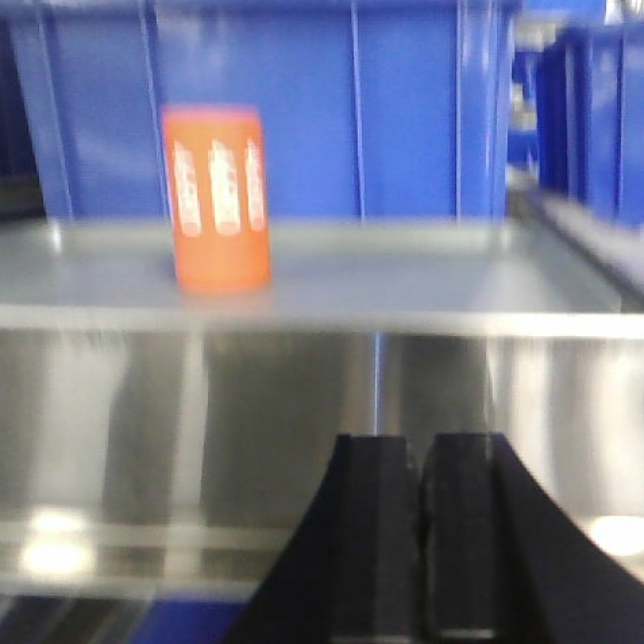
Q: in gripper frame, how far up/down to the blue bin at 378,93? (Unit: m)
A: Up 0.038 m.
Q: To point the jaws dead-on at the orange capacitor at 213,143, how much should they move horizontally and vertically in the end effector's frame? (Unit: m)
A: Left 0.088 m, then up 0.027 m.
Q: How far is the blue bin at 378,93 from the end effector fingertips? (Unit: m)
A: Roughly 0.363 m.
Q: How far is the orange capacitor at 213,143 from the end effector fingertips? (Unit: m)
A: Roughly 0.230 m.
